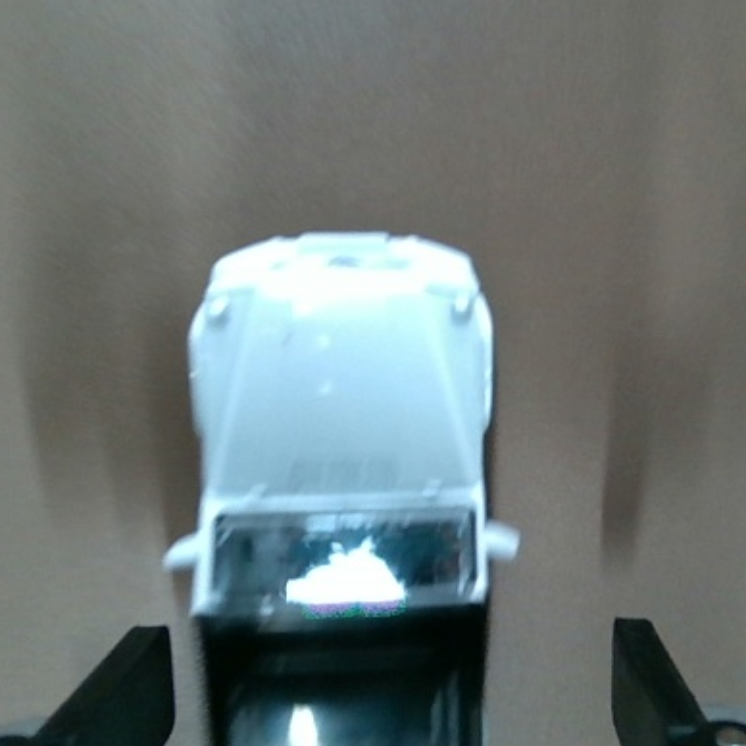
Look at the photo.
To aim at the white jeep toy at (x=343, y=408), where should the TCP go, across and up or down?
Left by 0.006 meters, then up by 0.058 meters.

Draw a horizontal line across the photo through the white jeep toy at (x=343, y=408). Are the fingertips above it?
No.

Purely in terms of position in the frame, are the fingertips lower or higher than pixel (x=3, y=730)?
Higher.

